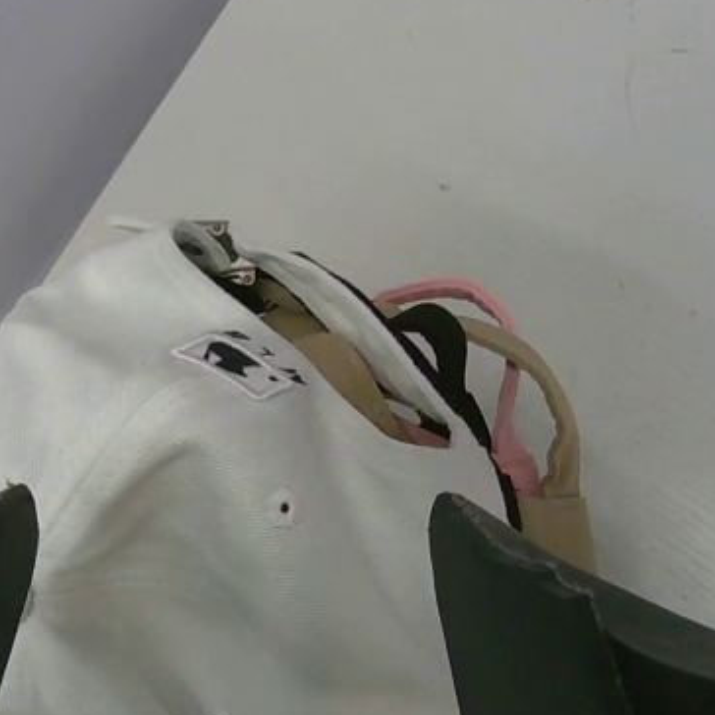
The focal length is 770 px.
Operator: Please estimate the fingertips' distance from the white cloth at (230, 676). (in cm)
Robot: approximately 6.2 centimetres
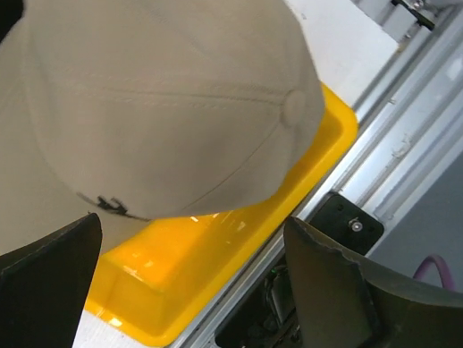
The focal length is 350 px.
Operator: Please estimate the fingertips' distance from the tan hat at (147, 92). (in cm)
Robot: approximately 5.8 centimetres
